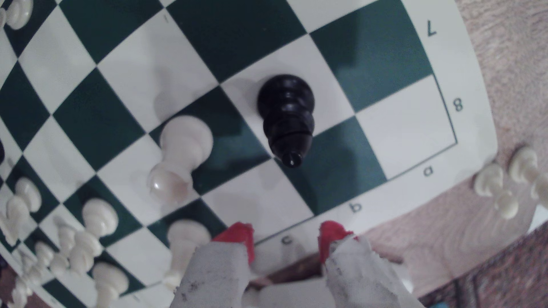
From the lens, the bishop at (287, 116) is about 4.2 inches away.
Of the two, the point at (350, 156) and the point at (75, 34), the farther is the point at (350, 156).
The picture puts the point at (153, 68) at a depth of 4.7 inches.
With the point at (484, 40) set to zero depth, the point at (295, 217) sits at 1.6 inches.
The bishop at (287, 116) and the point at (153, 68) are 2.2 inches apart.
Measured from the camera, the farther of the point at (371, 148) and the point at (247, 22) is the point at (371, 148).
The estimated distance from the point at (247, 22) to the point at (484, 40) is 3.9 inches.
